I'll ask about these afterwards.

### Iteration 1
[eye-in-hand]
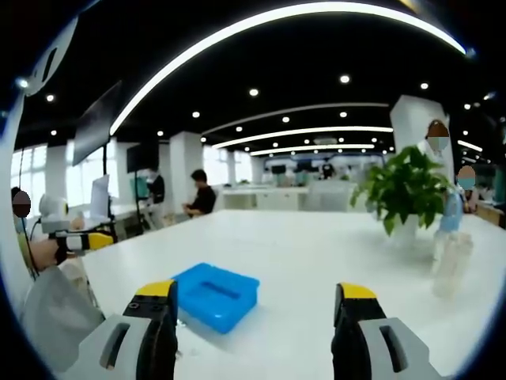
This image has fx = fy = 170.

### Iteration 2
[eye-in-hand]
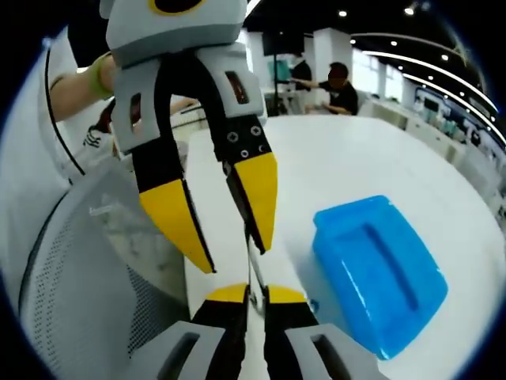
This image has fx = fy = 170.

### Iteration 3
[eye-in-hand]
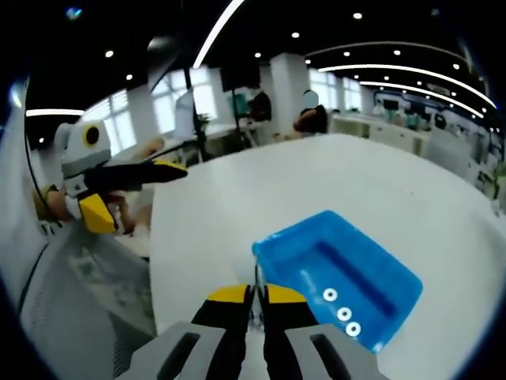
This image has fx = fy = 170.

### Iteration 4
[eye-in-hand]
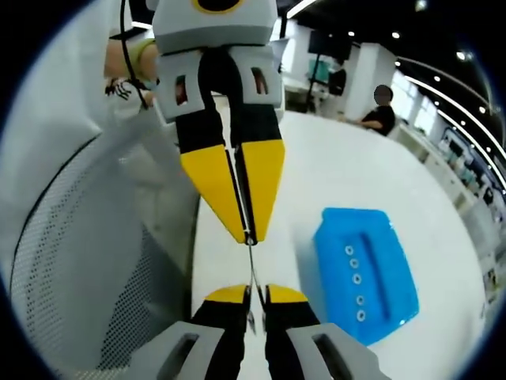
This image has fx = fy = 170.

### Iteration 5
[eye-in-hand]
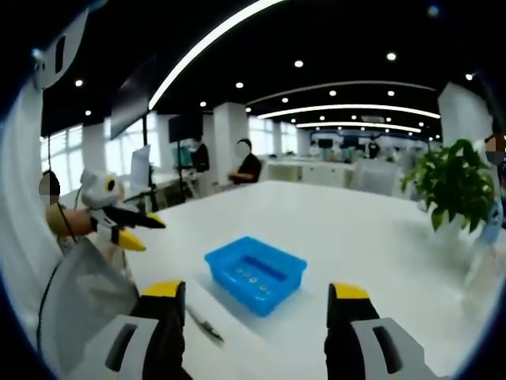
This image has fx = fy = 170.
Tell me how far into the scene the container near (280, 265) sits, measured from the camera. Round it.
About 0.3 metres
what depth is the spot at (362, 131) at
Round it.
About 4.1 metres
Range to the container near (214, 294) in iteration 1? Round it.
About 0.3 metres
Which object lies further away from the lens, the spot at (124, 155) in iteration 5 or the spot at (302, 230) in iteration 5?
The spot at (124, 155) in iteration 5
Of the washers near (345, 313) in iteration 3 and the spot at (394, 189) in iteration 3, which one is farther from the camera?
The spot at (394, 189) in iteration 3
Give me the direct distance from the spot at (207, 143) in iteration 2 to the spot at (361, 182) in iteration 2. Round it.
About 0.4 metres
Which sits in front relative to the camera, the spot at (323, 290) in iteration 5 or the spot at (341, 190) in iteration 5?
The spot at (323, 290) in iteration 5
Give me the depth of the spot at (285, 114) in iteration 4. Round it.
About 0.6 metres
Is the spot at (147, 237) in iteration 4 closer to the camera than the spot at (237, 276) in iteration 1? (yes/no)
Yes
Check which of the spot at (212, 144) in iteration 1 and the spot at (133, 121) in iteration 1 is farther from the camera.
The spot at (212, 144) in iteration 1
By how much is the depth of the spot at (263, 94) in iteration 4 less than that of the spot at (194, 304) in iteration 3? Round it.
0.1 metres
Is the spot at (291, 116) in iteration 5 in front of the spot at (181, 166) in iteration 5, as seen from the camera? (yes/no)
No
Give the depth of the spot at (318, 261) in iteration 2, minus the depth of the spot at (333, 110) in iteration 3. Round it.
-4.1 metres
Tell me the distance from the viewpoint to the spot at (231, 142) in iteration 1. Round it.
About 4.9 metres
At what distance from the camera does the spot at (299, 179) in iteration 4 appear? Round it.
About 0.3 metres
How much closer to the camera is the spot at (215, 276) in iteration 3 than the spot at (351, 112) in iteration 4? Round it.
2.7 metres
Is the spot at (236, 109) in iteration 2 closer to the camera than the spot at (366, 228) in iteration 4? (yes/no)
Yes
